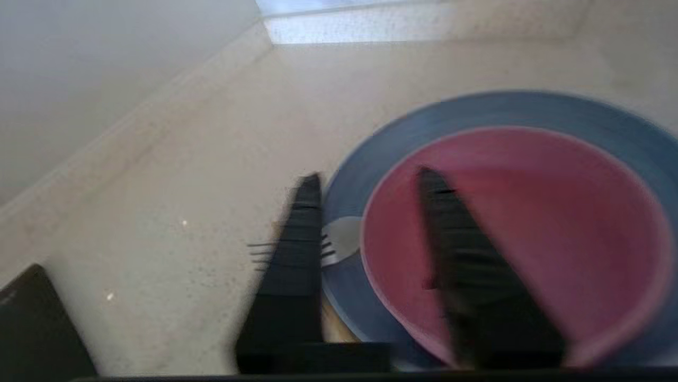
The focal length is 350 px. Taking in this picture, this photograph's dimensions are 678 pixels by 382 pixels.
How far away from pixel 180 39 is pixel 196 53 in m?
0.027

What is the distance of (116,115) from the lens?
0.467 meters

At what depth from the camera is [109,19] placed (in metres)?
0.437

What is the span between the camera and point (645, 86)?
24.6cm

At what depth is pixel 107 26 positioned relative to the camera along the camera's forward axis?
437 millimetres

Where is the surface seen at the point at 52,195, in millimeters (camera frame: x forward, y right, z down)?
(421, -350, -1)

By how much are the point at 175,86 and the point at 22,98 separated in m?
0.174

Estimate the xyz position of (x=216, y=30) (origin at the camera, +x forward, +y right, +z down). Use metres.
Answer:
(0.537, -0.188, -0.259)

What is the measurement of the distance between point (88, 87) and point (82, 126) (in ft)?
0.166

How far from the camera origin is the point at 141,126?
480 mm

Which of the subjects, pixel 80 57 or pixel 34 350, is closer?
pixel 34 350

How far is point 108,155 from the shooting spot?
45.6 cm

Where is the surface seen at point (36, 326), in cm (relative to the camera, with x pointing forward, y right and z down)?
(28.8, -25.2, 10.9)

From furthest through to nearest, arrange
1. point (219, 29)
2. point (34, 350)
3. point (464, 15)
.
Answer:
point (219, 29) > point (464, 15) > point (34, 350)

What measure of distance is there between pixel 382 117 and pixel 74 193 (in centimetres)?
39.2

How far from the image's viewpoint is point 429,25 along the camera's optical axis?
0.401 m

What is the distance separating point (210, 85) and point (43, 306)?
1.174ft

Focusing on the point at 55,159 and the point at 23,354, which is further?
the point at 55,159

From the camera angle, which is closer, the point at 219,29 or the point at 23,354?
the point at 23,354

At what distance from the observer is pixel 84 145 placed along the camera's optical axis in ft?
1.470

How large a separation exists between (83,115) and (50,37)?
0.299 feet

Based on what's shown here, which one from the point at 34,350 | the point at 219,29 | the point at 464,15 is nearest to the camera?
the point at 34,350

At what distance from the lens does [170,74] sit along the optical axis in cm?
50.5
